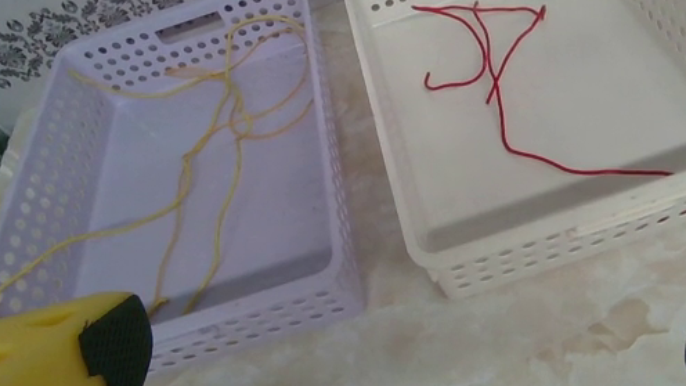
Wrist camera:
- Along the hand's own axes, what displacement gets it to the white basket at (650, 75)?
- right: 0.192 meters, then down: 0.086 meters, then forward: 0.349 meters
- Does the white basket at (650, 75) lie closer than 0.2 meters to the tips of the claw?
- nope
